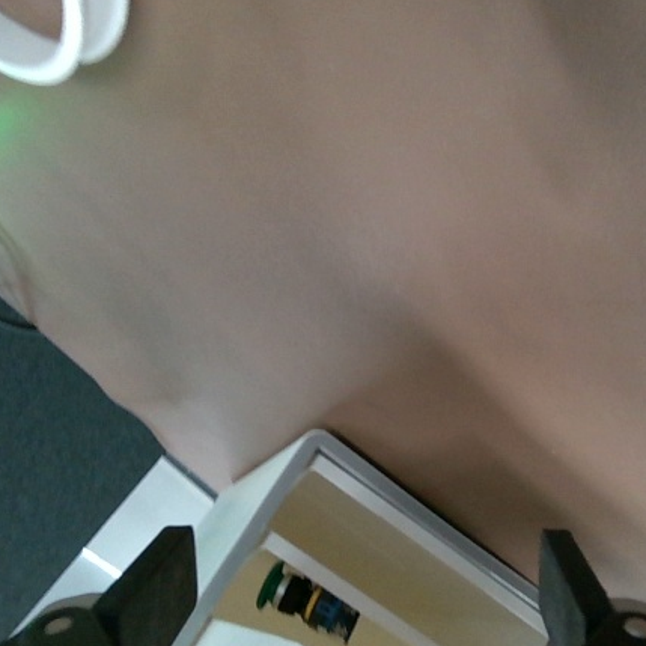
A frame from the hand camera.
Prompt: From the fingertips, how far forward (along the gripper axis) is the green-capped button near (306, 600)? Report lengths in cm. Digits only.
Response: 26.4

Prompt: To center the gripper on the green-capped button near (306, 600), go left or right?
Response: left

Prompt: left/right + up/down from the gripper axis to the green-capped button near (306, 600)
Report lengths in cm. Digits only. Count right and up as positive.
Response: -6.4, -16.0

